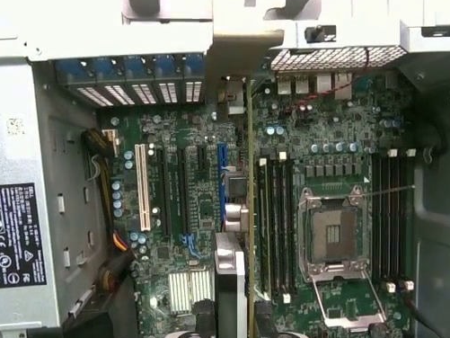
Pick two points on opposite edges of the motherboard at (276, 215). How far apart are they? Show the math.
Actual span ≈ 31.6 cm
Edges: (115, 224), (410, 209)
Span in the image = √((410 − 115)² + (224 − 209)²) = 295 px
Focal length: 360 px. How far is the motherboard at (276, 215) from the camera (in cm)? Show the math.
Distance from the camera = focal length × actual span ÷ span in the image = 360 × 31.6 ÷ 295 = 38.6 cm
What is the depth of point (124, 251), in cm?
32.0
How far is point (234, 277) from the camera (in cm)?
13.0
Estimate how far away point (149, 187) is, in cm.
36.1
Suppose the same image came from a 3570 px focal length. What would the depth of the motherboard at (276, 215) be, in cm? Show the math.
Distance from the camera = focal length × actual span ÷ span in the image = 3570 × 31.6 ÷ 295 = 382.4 cm
